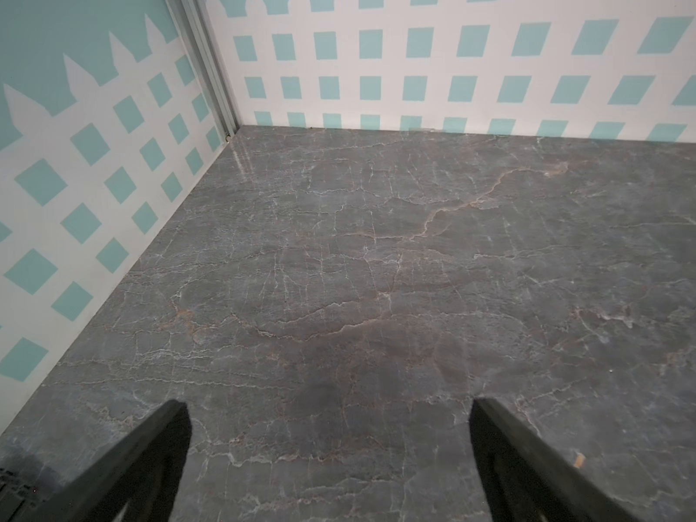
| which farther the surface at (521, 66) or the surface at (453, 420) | the surface at (521, 66) |
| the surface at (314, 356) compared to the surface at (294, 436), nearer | the surface at (294, 436) |
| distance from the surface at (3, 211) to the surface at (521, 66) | 55.5 centimeters |
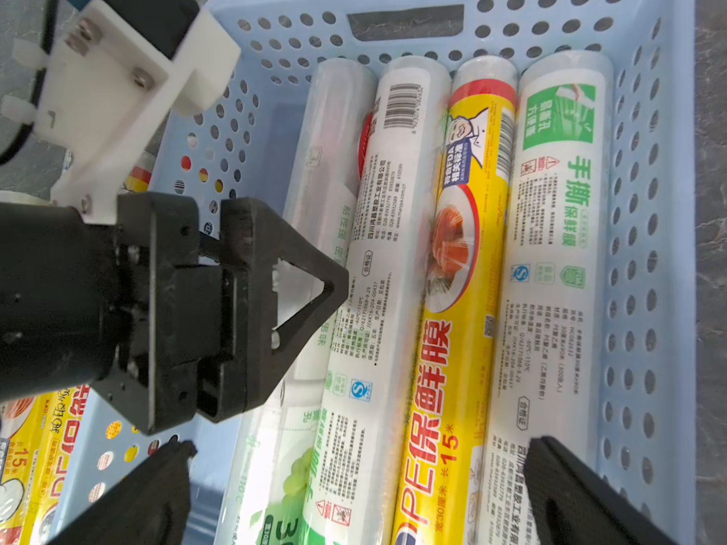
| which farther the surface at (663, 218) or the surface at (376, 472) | the surface at (376, 472) |
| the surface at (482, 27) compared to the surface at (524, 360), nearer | the surface at (524, 360) |
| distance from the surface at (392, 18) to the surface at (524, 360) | 19.2 centimeters |
